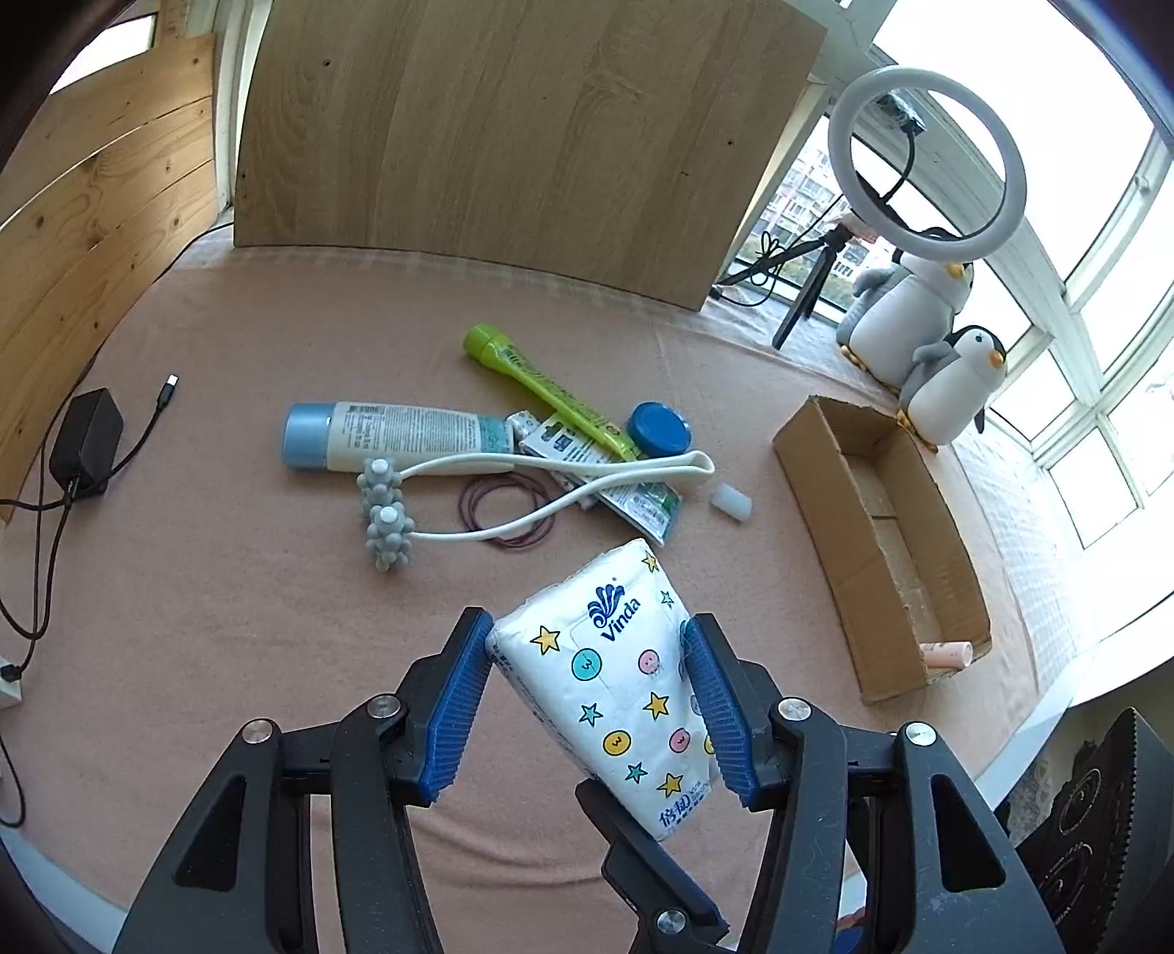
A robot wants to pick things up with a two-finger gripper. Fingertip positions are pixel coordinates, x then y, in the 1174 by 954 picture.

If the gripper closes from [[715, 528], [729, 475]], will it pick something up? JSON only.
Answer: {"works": true}

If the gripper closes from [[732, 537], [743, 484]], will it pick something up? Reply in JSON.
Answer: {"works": true}

